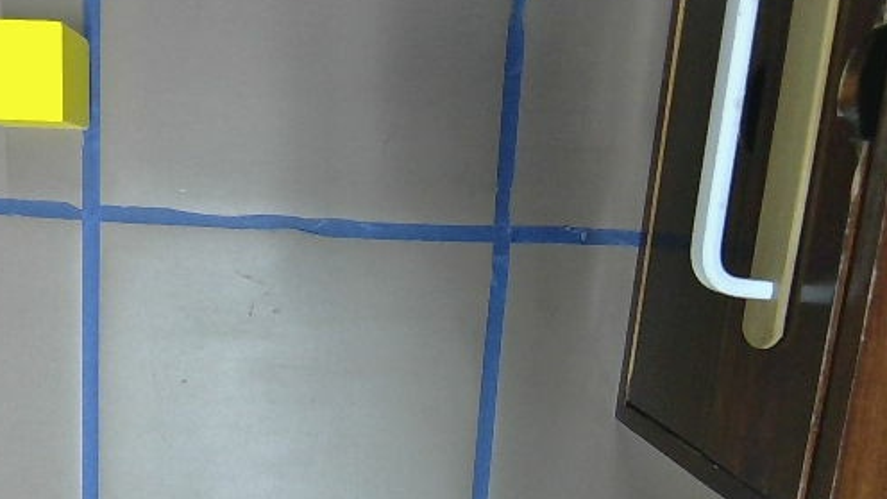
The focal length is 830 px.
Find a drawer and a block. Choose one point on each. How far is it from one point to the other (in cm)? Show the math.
Drawer: at (759, 256), depth ≈ 34.7 cm
Block: at (25, 74), depth ≈ 41.8 cm
Offset across the image ≈ 34.7 cm
Depth offset = 41.8 − 34.7 = 7.1 cm
Straight-line distance = √(offset across the image² + depth offset²) = √(34.7² + 7.1²) = 35.4 cm
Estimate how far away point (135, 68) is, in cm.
46.8
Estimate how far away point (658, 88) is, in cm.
47.5
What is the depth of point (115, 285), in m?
0.488
